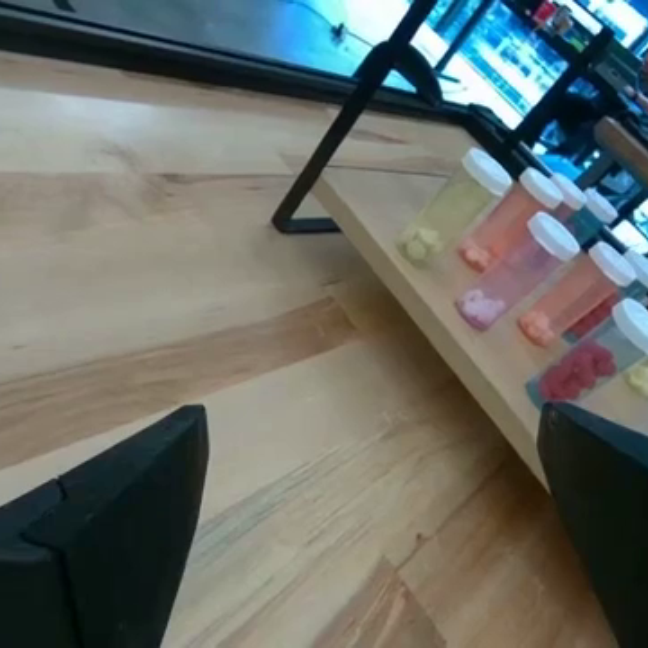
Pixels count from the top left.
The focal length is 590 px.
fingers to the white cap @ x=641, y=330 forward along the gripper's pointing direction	14 centimetres
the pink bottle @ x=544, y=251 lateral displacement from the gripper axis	9 centimetres to the right
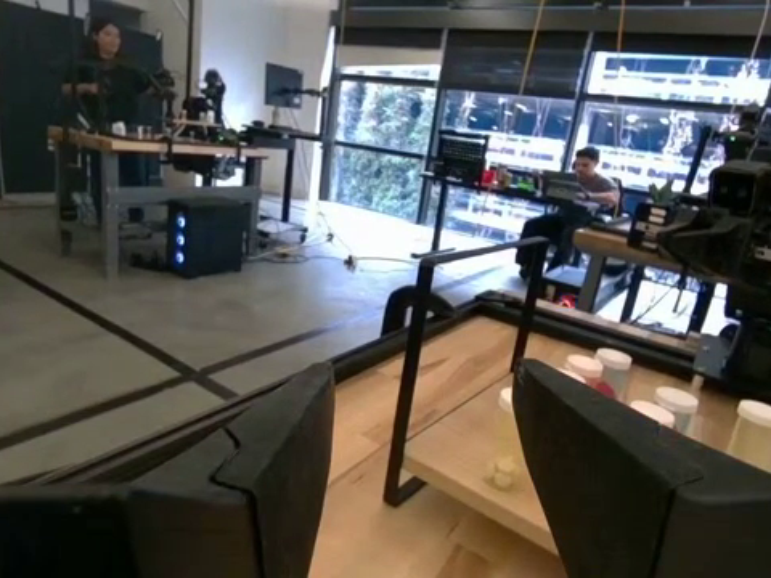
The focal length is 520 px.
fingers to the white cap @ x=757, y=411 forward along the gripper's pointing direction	21 centimetres
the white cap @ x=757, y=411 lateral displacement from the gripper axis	25 centimetres to the right
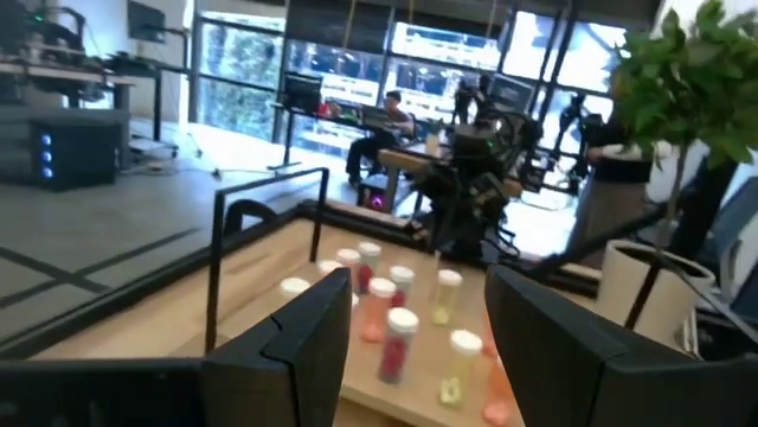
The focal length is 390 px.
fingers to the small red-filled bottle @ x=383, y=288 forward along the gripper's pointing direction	23 centimetres
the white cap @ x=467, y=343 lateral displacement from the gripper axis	6 centimetres to the right
